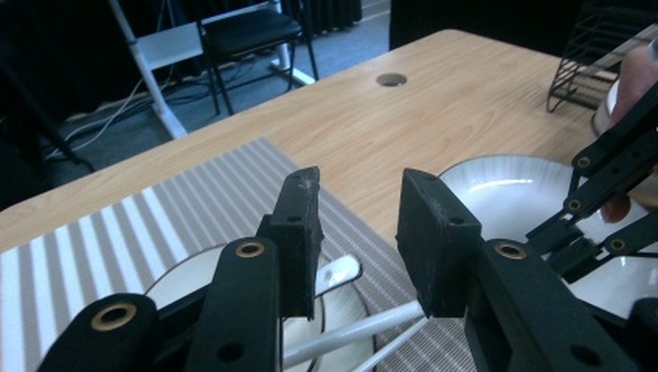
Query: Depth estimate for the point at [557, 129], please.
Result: 0.416 meters
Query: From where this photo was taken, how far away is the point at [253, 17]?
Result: 1.488 meters
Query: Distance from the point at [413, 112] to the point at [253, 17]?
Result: 1.288 meters
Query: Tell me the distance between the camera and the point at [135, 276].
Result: 0.304 meters
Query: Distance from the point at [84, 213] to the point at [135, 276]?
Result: 0.128 meters
